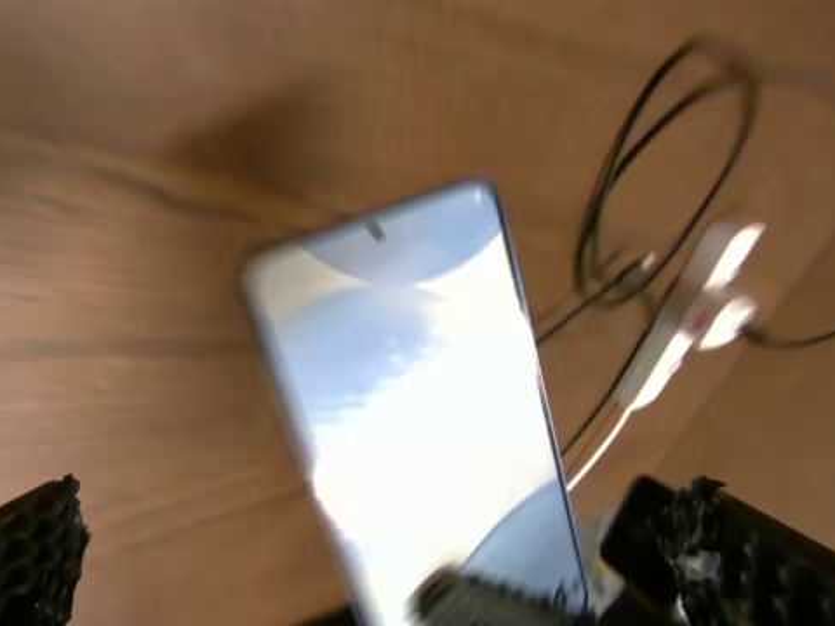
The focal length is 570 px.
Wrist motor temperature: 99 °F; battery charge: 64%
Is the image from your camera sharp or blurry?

Somewhat blurry

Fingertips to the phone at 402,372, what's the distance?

I estimate 6.3 centimeters.

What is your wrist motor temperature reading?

99 °F

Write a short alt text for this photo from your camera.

A phone with a bright screen above a brown wood-look surface, with a white power strip and dark cables nearby.

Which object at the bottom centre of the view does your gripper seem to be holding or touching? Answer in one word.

Phone

